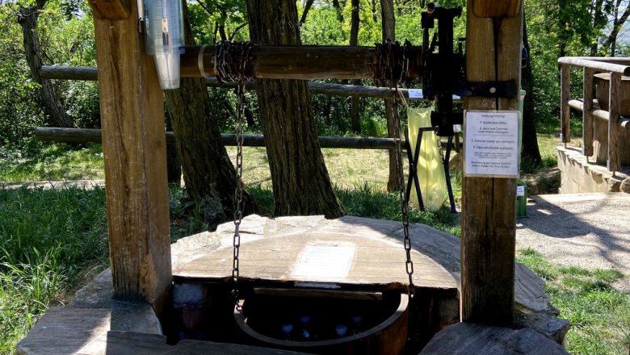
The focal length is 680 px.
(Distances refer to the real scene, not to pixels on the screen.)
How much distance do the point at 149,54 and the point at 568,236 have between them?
521cm

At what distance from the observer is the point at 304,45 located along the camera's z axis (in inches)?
119

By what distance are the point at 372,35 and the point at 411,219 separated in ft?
35.9

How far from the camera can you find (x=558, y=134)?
17.0 metres

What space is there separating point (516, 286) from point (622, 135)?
20.7 ft

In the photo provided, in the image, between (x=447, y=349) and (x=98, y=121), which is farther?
(x=98, y=121)

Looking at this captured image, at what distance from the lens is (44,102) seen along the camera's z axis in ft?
49.0

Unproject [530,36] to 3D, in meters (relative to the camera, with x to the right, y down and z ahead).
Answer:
(5.61, -3.67, 17.70)

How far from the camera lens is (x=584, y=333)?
167 inches

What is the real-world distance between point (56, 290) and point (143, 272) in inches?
69.8

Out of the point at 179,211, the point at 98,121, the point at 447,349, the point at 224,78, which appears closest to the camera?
the point at 447,349

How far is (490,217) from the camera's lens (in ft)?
8.63

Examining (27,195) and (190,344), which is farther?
(27,195)

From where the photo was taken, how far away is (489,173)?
258 cm

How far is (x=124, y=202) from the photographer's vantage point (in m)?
2.88

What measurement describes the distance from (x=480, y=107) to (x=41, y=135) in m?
7.76

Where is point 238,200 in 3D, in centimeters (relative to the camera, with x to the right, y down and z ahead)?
(-34, 10, 307)

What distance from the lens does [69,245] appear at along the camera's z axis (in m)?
5.01

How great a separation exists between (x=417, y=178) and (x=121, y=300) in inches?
213

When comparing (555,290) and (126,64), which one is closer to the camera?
(126,64)

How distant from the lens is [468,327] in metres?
2.68

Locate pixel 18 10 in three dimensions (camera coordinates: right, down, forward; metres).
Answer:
(-5.87, -3.30, 13.43)

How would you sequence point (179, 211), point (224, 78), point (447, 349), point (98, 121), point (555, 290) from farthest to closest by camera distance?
point (98, 121) > point (179, 211) > point (555, 290) > point (224, 78) > point (447, 349)
